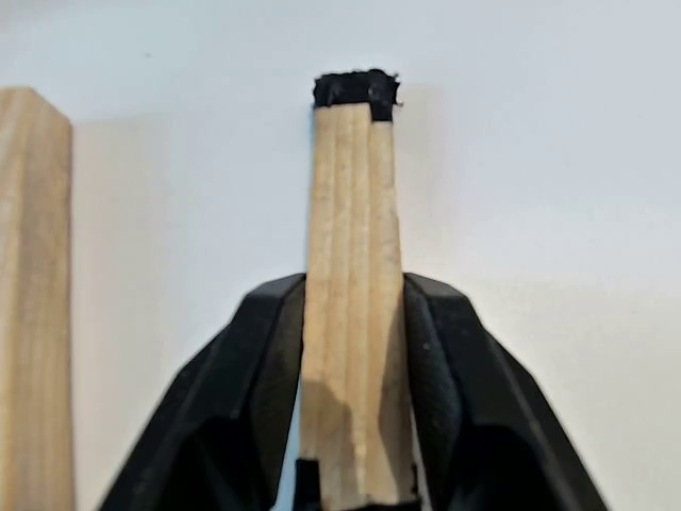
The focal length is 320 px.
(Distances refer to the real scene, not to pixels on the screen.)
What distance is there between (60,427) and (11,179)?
7.3 cm

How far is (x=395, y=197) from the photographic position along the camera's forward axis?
0.10 m

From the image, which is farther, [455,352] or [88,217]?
[88,217]

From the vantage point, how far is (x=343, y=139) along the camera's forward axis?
0.340 feet

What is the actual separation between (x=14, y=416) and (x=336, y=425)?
0.08 m

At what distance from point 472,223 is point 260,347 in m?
0.08

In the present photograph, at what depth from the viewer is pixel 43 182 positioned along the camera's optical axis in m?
0.10

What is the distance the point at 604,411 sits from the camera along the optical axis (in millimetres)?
86

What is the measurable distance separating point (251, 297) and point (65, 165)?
97 millimetres

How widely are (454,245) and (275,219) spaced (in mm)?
58

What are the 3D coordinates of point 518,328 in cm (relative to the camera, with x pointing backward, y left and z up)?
(-9.3, -5.0, -1.6)

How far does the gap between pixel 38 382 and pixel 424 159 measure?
133mm

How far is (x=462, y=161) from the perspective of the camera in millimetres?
110

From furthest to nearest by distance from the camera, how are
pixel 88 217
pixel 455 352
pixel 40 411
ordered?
pixel 88 217 > pixel 40 411 > pixel 455 352

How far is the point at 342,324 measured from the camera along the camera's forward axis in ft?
0.28

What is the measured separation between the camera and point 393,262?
0.09m

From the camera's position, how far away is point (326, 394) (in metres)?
0.08

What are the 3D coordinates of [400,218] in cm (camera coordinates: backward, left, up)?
(-10.5, -1.8, 1.7)

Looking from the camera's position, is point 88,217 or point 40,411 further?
point 88,217

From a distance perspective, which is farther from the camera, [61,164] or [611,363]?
[61,164]

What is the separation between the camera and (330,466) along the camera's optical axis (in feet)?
0.25

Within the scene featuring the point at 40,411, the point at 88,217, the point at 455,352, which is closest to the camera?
the point at 455,352

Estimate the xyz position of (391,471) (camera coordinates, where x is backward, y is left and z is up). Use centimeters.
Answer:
(-7.5, -1.0, -4.6)
